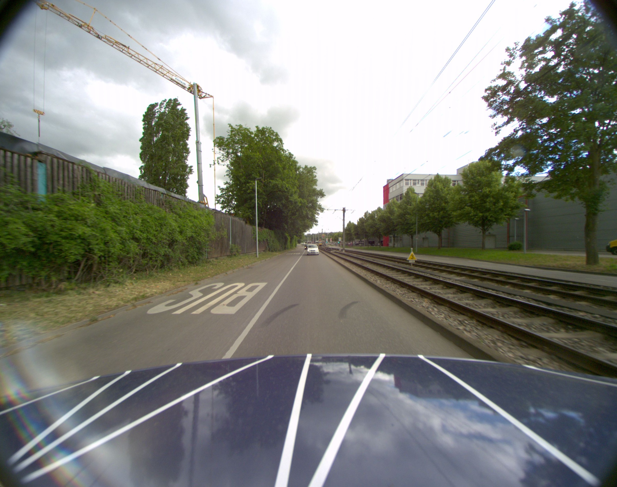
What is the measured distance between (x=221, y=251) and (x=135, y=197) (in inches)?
307

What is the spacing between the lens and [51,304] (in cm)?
488

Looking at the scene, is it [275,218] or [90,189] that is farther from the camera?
[275,218]

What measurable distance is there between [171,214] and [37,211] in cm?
509

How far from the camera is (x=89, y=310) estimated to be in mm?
4983

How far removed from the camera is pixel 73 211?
16.4ft

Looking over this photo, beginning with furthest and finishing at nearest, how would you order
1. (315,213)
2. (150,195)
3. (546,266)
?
(315,213) > (546,266) > (150,195)

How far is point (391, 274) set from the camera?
11.8 metres

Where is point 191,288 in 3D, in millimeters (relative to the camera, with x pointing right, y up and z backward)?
(-4448, -1584, -8165)

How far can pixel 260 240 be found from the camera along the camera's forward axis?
26.2 metres

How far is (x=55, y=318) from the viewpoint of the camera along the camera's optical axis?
443 centimetres

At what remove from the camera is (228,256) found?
55.0 feet

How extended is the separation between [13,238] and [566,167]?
25.0m

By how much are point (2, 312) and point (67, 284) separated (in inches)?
51.7

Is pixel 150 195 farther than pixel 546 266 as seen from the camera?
No

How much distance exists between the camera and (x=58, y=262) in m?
4.63

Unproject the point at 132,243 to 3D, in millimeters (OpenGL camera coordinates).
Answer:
(-5740, 71, -7027)

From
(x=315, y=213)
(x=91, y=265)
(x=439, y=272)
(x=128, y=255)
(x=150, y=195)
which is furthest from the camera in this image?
(x=315, y=213)

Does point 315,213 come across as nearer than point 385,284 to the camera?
No

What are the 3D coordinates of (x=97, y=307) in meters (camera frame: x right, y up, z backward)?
(-5.11, -1.48, -5.21)

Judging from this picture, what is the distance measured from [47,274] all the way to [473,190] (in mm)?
36798

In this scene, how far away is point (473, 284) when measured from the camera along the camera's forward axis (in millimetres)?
8480

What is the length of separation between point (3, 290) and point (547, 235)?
4346 cm
